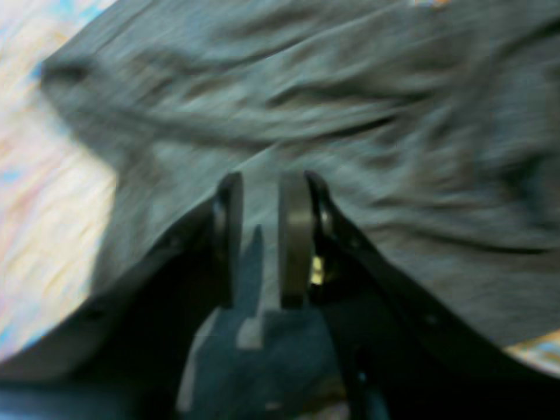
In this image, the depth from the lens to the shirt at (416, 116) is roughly 7.7 in.
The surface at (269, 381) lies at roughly 6.5 in from the camera.
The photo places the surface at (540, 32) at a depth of 8.0 in.
